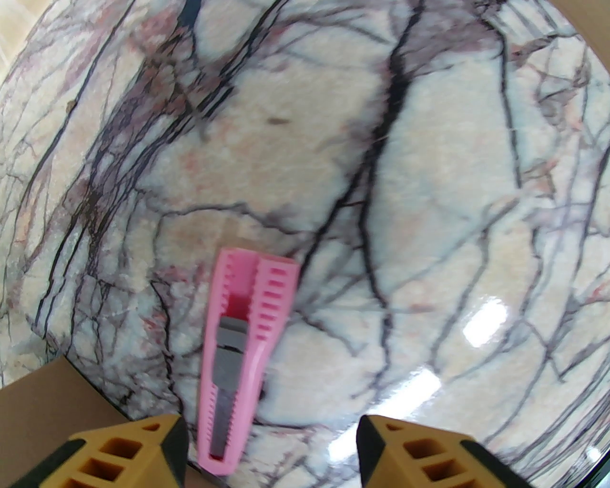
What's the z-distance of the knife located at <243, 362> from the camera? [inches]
About 5.4 in.

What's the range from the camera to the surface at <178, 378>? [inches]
About 6.2 in.

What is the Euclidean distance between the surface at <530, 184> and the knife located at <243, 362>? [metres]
About 0.162 m.

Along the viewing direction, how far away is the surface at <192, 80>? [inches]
About 5.4 in.

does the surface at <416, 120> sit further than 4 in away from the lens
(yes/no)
Yes.

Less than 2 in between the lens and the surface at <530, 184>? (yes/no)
No.

